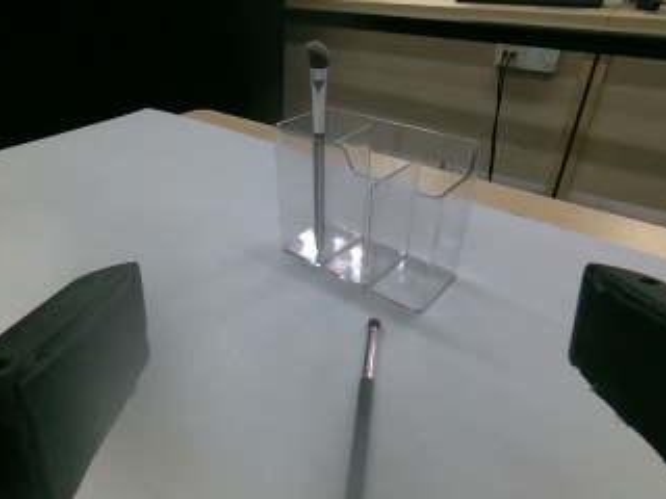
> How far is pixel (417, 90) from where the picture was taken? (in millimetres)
Close to 1559mm.
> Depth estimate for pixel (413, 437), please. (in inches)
Looks like 8.7in.
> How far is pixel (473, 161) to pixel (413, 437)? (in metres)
~0.162m
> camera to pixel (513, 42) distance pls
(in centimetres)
I'd say 100.2cm.
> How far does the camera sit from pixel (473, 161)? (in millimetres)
Approximately 276mm.
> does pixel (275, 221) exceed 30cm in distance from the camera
Yes
